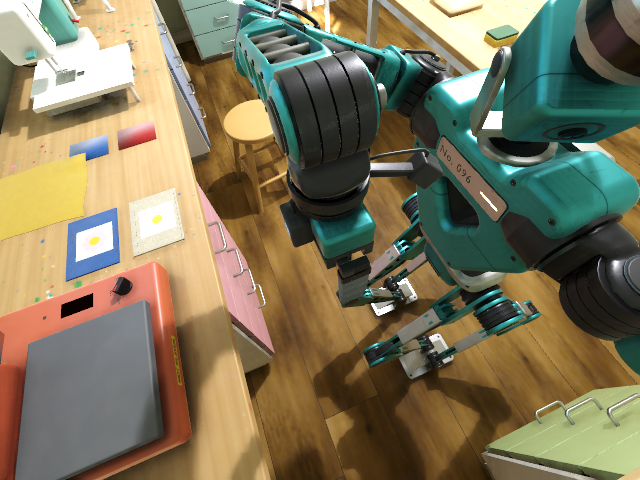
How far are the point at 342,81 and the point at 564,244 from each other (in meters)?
0.35

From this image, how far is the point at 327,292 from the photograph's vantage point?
1.45 m

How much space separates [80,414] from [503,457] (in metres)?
1.09

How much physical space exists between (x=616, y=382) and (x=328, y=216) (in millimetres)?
1575

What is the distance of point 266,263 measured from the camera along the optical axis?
60.93 inches

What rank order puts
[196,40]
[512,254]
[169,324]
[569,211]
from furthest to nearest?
[196,40], [169,324], [512,254], [569,211]

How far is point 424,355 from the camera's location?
1.23m

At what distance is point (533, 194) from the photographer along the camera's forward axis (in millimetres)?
366

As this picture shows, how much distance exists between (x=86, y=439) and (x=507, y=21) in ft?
5.61

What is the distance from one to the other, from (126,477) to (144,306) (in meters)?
0.27

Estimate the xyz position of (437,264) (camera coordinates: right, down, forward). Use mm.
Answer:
(284, 59, 736)

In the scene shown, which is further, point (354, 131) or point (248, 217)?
point (248, 217)

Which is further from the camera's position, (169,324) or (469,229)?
(169,324)

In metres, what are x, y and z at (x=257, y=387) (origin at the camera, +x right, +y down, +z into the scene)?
(-0.258, 0.610, 1.260)

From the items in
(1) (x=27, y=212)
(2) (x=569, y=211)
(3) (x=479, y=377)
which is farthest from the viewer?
(3) (x=479, y=377)

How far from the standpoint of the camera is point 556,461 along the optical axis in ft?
2.26

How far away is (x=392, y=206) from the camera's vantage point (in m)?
1.67

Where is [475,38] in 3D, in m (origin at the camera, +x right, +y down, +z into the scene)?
(0.573, -0.742, 1.123)

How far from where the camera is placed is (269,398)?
1236mm

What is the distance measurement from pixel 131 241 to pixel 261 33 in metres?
0.61

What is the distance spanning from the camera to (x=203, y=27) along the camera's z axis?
226.0cm

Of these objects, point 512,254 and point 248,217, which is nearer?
point 512,254

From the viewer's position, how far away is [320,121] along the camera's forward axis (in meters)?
0.18
